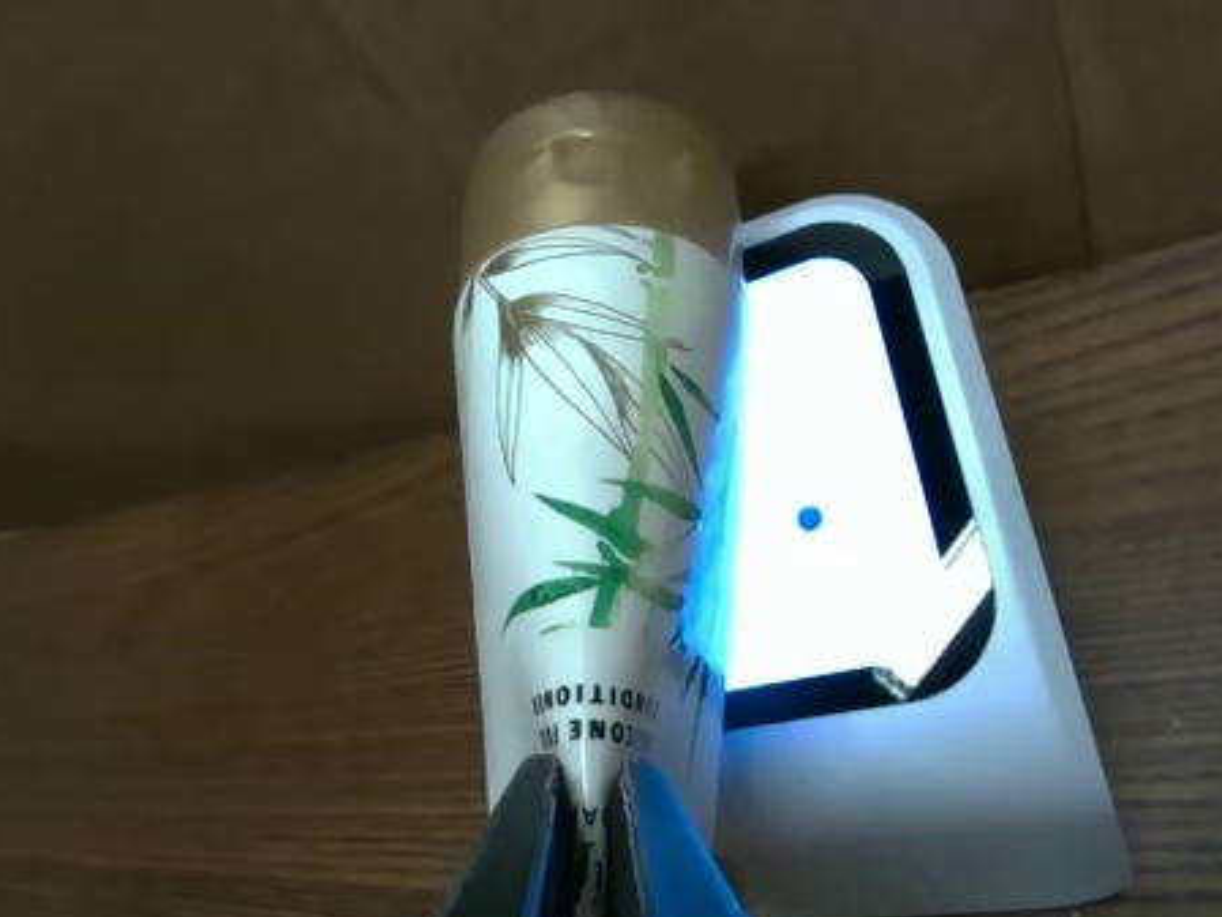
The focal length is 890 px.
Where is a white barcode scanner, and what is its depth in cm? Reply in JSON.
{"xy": [1005, 776], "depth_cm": 13.1}
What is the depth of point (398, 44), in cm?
21.2
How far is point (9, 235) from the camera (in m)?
0.296
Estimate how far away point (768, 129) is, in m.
0.217
